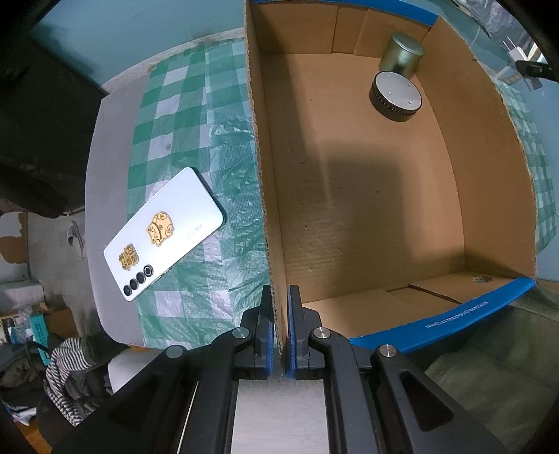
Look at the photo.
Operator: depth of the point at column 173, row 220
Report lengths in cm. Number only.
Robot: 19.9
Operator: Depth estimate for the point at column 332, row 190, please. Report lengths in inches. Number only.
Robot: 7.7
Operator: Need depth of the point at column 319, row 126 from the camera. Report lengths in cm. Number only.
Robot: 19.7
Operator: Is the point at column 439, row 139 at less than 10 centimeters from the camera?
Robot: No.
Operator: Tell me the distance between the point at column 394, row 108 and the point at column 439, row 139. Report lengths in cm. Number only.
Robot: 8.2
